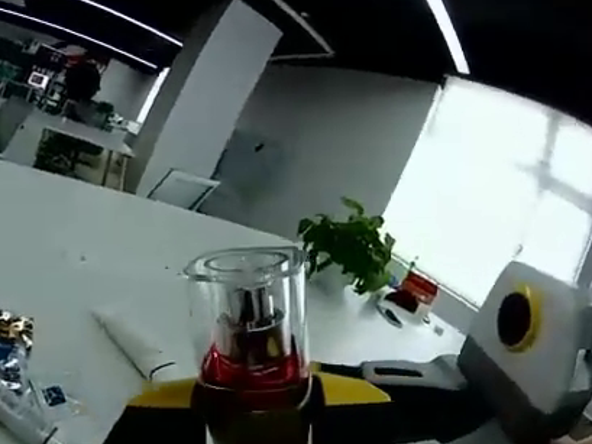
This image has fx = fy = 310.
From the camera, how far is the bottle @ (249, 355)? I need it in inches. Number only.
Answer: 3.4
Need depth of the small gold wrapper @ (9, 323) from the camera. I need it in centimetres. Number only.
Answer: 22.9
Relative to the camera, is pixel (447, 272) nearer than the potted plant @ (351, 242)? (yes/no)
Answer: No
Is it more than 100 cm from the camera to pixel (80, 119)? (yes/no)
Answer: Yes
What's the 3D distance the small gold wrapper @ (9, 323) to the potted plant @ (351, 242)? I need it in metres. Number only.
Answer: 0.970
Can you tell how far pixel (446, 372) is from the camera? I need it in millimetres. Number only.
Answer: 136
